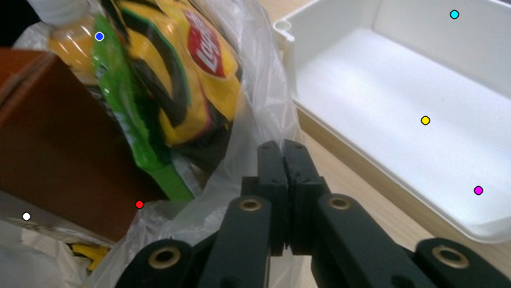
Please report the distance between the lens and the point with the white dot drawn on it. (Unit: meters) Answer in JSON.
{"estimate_m": 0.108}
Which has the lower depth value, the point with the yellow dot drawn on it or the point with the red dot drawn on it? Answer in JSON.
{"estimate": "point with the red dot drawn on it"}
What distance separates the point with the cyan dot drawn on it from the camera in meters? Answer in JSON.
{"estimate_m": 0.300}
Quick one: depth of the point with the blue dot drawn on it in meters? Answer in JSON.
{"estimate_m": 0.166}
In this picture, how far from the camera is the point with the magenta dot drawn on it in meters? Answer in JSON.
{"estimate_m": 0.249}
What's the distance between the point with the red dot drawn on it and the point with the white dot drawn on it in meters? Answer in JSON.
{"estimate_m": 0.059}
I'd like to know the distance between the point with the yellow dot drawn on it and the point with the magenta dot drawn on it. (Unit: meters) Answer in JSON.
{"estimate_m": 0.087}
